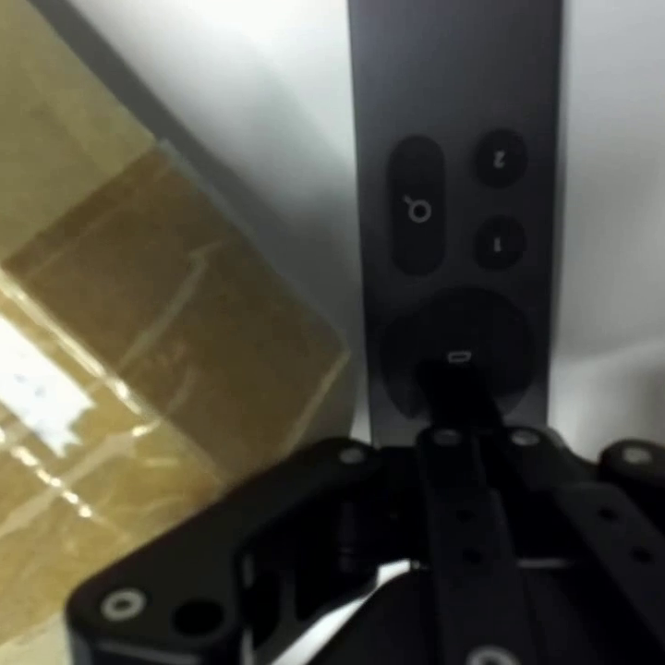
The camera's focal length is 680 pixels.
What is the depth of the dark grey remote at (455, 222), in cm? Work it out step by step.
Real span ≈ 4.7 cm
Edge pixels: (360, 222), (555, 222)
Span in the image = 555 - 360 = 195 px
Distance = focal length × real span / span in the image = 680 × 4.7 / 195 = 16.4 cm
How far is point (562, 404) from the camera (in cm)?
18.5
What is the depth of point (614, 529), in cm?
9.4
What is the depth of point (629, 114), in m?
0.16
